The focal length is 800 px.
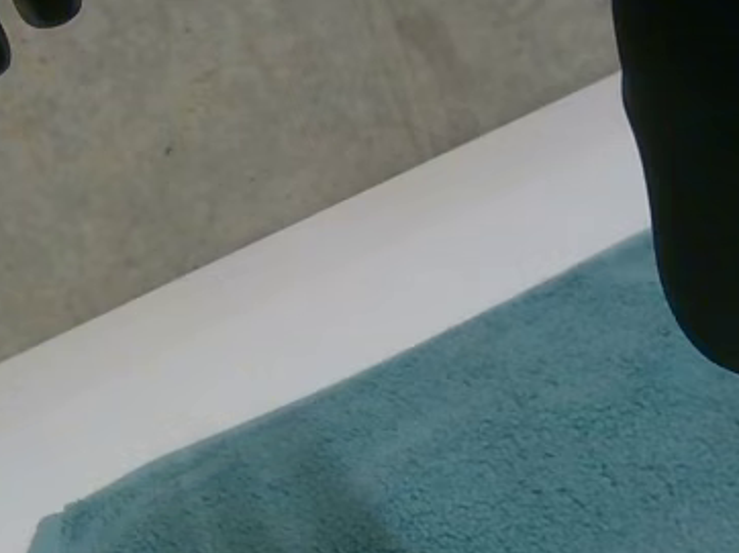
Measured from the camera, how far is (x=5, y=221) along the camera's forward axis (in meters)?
0.608

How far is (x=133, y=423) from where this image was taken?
0.422m

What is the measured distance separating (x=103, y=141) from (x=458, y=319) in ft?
1.161

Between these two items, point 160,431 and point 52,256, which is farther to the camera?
point 52,256

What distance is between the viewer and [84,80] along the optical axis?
60.4 cm

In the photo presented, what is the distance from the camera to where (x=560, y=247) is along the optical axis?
45.1 cm

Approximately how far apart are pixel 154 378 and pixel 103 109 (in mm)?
254

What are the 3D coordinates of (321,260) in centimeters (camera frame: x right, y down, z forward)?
(-3.5, -1.2, 57.3)

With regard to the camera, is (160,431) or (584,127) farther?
(584,127)

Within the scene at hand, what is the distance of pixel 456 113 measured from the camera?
0.717 m

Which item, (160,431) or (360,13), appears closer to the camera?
(160,431)

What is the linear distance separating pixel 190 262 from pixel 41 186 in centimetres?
13.5

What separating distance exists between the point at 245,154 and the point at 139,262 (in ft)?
0.415

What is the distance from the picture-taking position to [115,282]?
64.8 cm

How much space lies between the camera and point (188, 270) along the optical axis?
0.665 metres

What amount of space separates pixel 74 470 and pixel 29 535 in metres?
0.049

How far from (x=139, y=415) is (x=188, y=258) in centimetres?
25.3

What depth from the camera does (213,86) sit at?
0.640 m

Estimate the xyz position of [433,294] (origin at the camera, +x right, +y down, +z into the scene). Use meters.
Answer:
(0.035, 0.010, 0.452)

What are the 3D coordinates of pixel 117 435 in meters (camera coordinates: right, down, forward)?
(-0.134, 0.084, 0.415)

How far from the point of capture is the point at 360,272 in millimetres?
521
